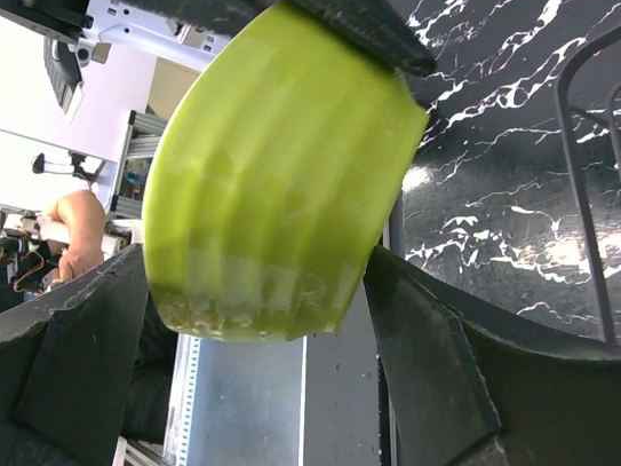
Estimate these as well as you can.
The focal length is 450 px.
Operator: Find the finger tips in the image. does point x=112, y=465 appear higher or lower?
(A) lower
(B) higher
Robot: A
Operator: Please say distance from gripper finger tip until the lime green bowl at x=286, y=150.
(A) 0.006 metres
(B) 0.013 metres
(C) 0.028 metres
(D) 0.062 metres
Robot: D
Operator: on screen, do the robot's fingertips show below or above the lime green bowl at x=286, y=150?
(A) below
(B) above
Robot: A
